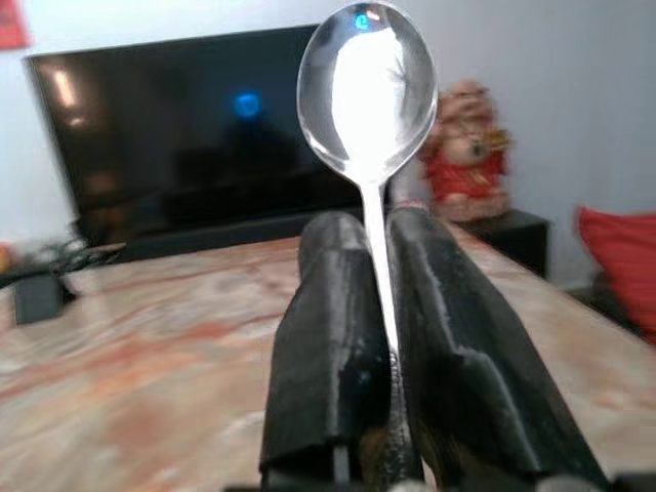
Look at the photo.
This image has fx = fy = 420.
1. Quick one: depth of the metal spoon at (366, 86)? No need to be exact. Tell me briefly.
Measured from the camera, the metal spoon at (366, 86) is 11 cm away.
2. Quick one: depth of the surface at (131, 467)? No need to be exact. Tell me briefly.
Measured from the camera, the surface at (131, 467) is 30 cm away.
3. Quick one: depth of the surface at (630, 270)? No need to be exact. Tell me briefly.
Measured from the camera, the surface at (630, 270) is 80 cm away.
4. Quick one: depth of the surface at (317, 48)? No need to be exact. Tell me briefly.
Measured from the camera, the surface at (317, 48) is 12 cm away.
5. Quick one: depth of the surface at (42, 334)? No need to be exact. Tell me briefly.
Measured from the camera, the surface at (42, 334) is 55 cm away.
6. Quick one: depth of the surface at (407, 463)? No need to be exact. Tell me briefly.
Measured from the camera, the surface at (407, 463) is 7 cm away.
